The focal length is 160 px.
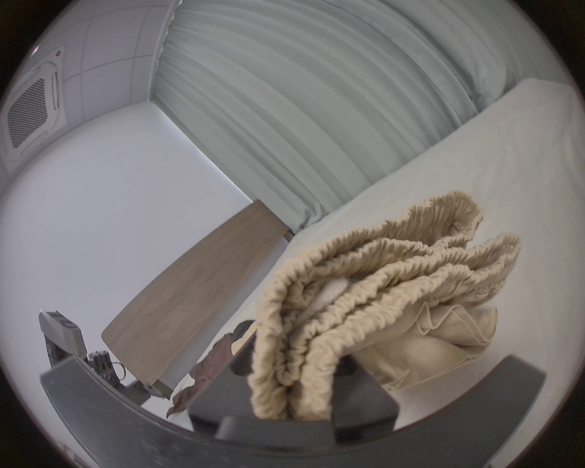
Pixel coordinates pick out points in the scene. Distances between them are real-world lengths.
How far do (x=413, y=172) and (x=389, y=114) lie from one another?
34.2cm

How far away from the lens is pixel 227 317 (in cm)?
84.9

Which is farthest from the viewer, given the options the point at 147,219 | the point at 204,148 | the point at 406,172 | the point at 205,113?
the point at 204,148

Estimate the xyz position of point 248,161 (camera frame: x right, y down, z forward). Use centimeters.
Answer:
(-33.7, -57.6, 115.0)

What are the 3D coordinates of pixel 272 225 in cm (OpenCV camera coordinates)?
(-16.1, -7.7, 131.7)

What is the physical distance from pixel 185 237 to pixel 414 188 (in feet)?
4.22

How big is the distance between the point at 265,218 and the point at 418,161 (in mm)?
1115

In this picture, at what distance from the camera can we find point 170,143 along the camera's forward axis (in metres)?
1.16

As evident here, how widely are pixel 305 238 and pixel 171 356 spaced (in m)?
1.07

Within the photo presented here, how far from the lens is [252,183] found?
1250 mm

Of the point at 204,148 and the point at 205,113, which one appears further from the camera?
the point at 204,148

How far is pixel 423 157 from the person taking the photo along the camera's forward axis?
55.3 centimetres

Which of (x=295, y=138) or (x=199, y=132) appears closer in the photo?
(x=295, y=138)

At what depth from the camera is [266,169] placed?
3.753 ft

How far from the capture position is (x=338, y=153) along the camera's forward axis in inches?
33.95

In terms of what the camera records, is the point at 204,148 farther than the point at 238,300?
Yes

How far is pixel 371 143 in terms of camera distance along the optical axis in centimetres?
72.9

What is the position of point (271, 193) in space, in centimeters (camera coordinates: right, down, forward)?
(-15.9, -32.9, 123.8)

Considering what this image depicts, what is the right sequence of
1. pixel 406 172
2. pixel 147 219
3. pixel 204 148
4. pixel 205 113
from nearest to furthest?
1. pixel 406 172
2. pixel 147 219
3. pixel 205 113
4. pixel 204 148

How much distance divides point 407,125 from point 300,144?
628mm

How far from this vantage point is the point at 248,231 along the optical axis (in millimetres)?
1179

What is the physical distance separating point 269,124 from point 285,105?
7.32 inches

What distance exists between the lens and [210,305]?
32.48 inches
